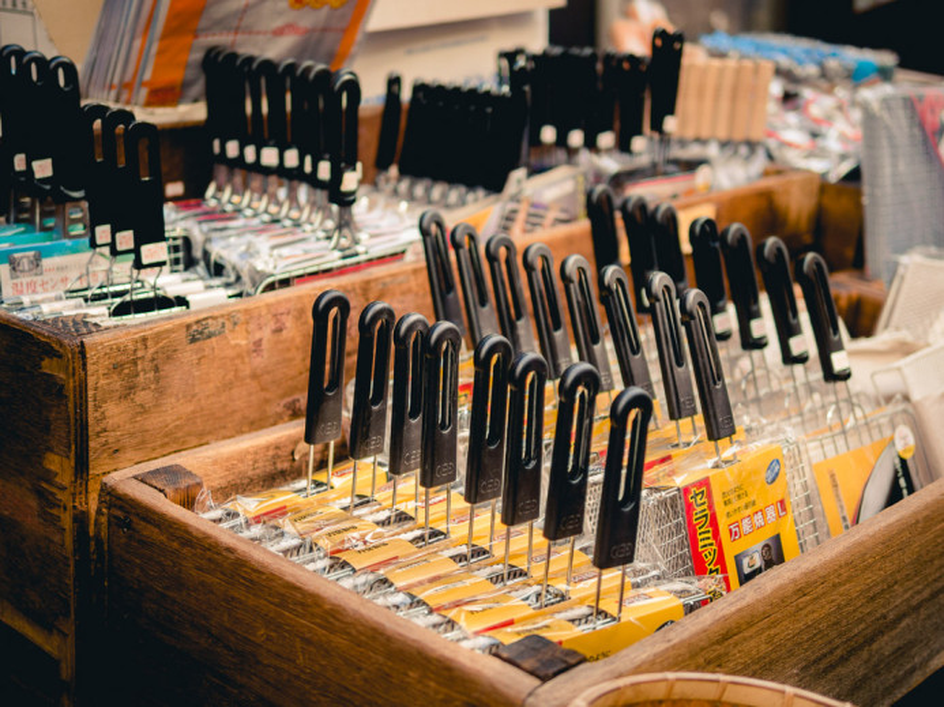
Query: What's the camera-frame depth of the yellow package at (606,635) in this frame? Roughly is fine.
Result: 1.1 m
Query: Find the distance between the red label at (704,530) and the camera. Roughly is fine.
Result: 1.3 m
